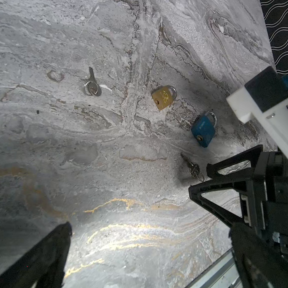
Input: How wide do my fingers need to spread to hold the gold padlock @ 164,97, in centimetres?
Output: The real width of the gold padlock @ 164,97 is roughly 2.4 centimetres.
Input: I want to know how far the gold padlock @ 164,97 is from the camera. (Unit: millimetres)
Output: The camera sees the gold padlock @ 164,97 at a depth of 230 millimetres.
